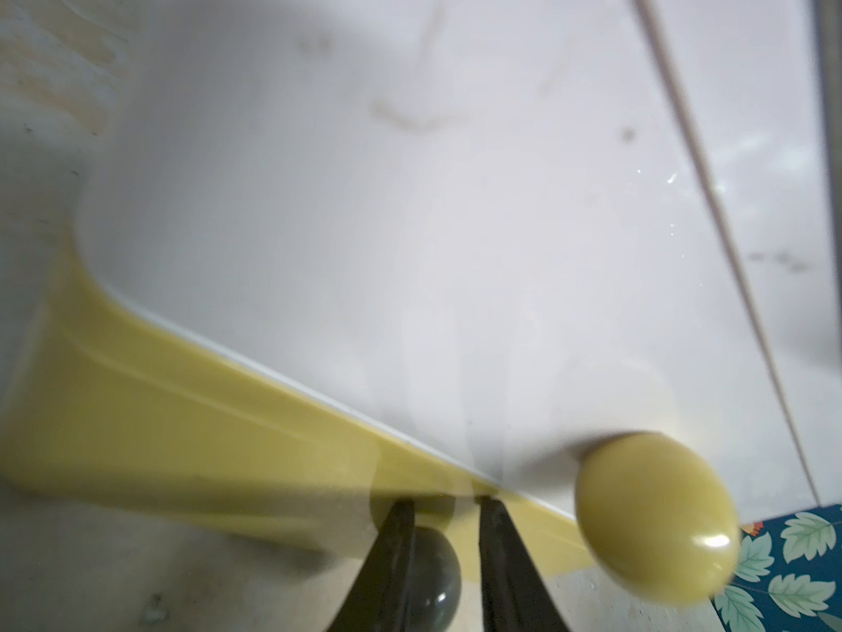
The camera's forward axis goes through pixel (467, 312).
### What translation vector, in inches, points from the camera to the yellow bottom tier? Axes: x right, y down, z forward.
(-1.4, 1.2, 2.8)

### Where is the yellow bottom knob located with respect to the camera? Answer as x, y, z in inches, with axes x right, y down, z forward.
(1.4, 1.2, 2.4)

